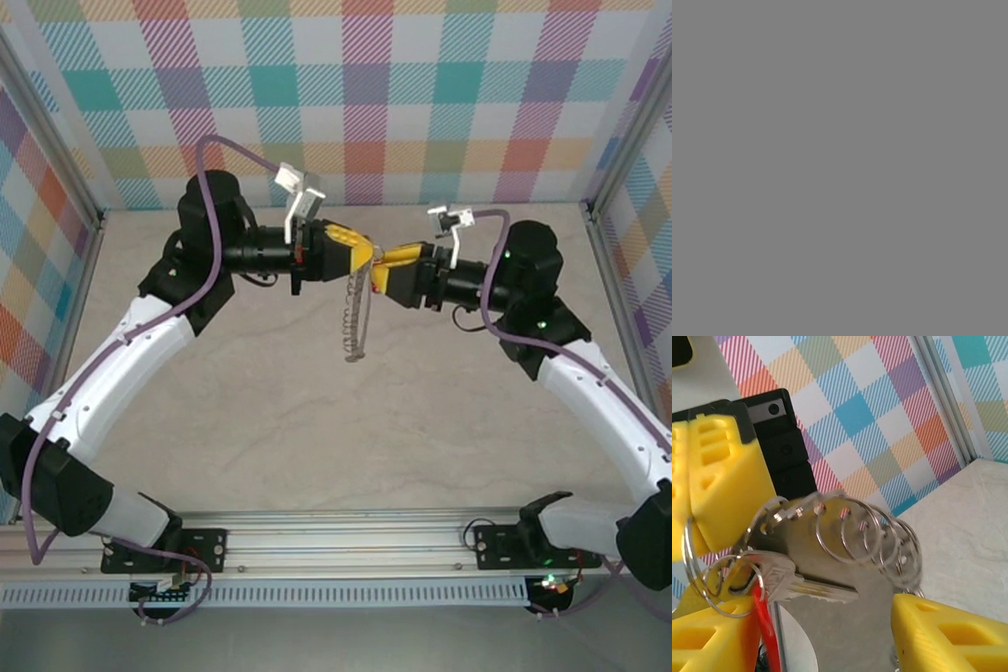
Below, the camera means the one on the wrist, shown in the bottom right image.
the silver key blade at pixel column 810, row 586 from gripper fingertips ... 9 millimetres.
